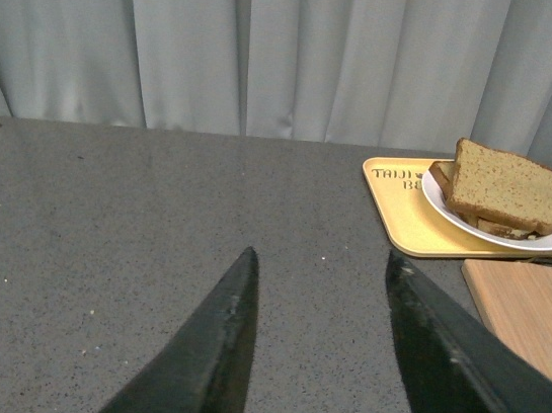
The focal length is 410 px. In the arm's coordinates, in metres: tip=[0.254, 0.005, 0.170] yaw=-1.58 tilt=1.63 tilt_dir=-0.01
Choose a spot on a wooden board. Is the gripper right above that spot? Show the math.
Wooden board: at (545, 312)
Where the gripper would land: below the image
Gap right in the image: about 0.271 m
Gap up in the image: about 0.228 m
Image right, in the arm's axes = (cos(yaw), sin(yaw)) = (cos(-1.58), sin(-1.58)) = (-0.009, -1.000)
Image up, in the arm's axes = (-sin(yaw), cos(yaw)) = (1.000, -0.009)
Move = gap right * image right + gap up * image up = 0.271 * (-0.009, -1.000) + 0.228 * (1.000, -0.009) = (0.226, -0.273) m
Goal = tip + move = (0.254, 0.005) + (0.226, -0.273) = (0.480, -0.268) m
Length of the move = sqrt(0.226^2 + (-0.273)^2) = 0.354 m
Lined up (within 0.02 m)? 0.354 >= 0.02, so no
